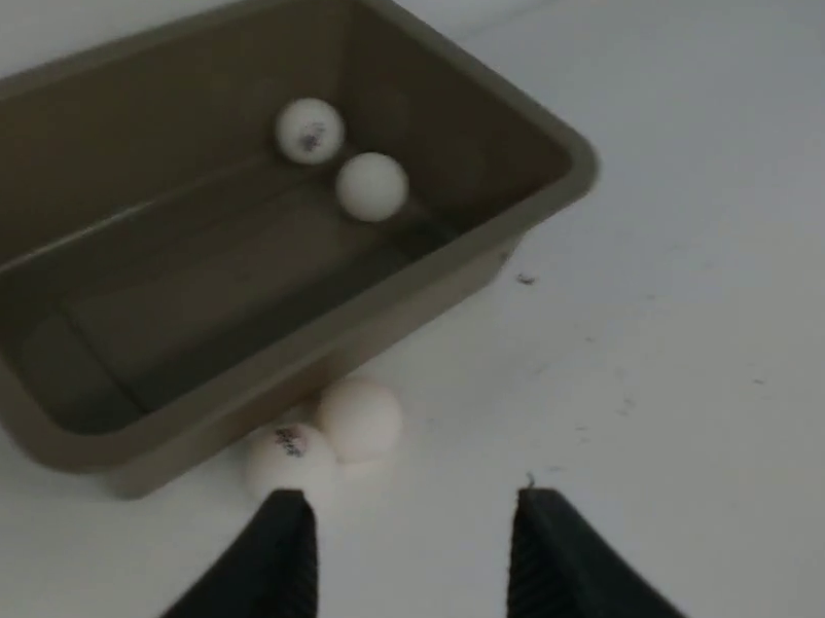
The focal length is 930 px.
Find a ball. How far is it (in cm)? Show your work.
Position in the image: (372, 176)
Edges: (336, 187), (407, 187)
Apparent span = 407 - 336 = 71 px
Physical span: about 4.1 cm
Distance from the camera = focal length * physical span / apparent span = 930 * 4.1 / 71 = 53.7 cm
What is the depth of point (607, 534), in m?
0.43
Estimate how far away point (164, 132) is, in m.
0.51
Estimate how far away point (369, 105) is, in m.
0.58
